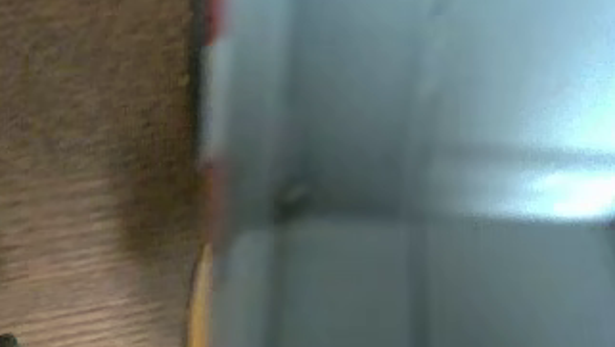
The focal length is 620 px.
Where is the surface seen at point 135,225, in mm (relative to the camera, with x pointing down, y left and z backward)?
(9, 30, -112)

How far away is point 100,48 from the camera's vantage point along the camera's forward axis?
4.03 inches

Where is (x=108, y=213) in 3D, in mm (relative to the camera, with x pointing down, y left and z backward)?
(7, 35, -111)

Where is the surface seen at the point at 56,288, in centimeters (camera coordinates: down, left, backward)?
(2.1, 4.6, -11.6)

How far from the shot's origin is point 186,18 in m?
0.101

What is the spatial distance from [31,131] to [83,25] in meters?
0.020

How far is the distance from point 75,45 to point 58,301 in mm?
47

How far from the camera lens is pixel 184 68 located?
104mm

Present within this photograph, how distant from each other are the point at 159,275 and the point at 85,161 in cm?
2.4

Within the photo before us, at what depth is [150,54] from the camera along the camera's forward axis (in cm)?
10.3

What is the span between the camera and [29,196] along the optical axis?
0.110m

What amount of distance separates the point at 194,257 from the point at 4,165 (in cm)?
3.6

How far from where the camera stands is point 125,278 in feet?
0.378

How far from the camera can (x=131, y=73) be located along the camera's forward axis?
0.340 feet

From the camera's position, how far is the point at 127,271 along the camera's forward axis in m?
0.115

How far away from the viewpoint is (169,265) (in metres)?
0.115
